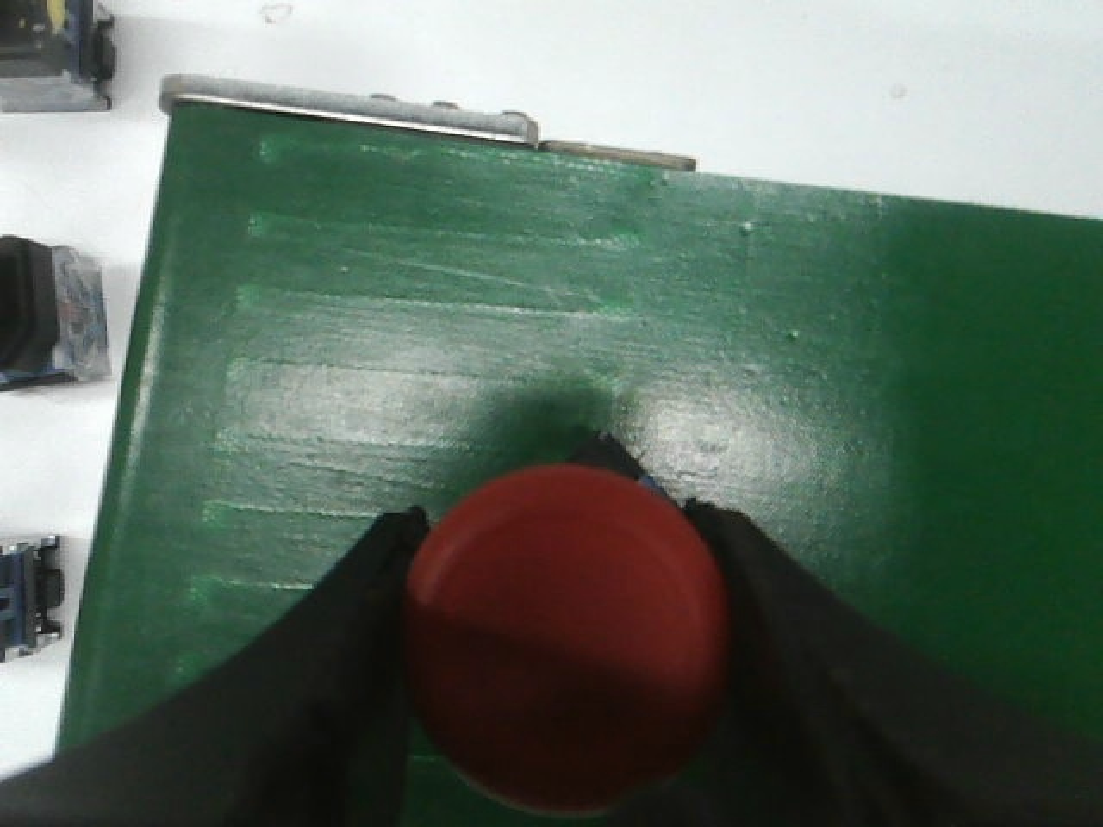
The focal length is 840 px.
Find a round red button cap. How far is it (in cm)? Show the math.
Location: (567, 636)
Edge pixels: (405, 639), (728, 639)
Span in the image = 728 - 405 = 323 px
True span ≈ 3.8 cm
Depth = focal length * true span / span in the image = 840 * 3.8 / 323 = 9.9 cm
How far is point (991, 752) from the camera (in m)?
0.064
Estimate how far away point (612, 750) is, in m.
0.095
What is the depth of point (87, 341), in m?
0.230
